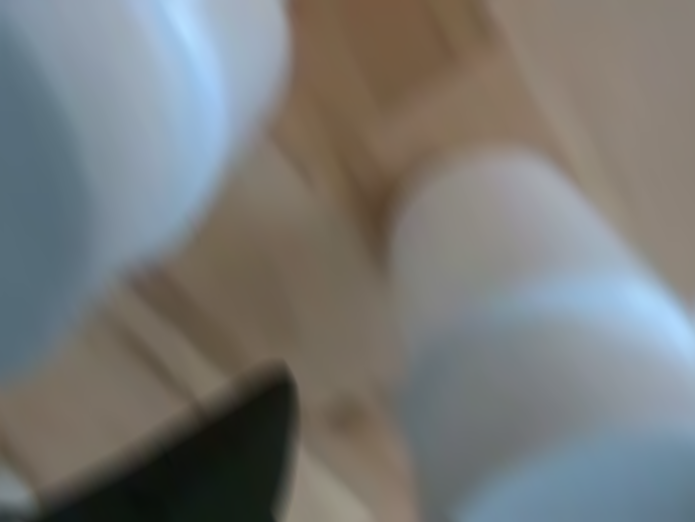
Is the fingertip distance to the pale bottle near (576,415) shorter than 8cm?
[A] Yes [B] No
A
